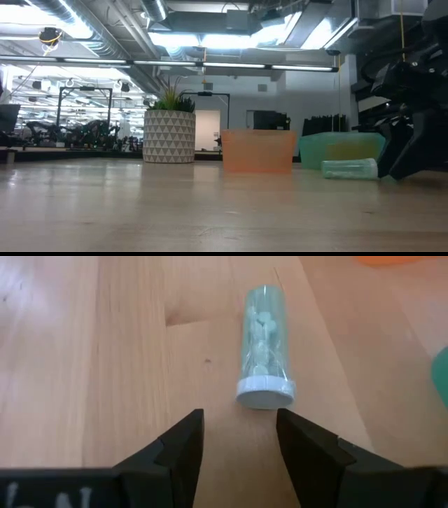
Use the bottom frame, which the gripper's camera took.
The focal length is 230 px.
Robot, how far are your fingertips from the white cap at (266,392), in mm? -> approx 21 millimetres
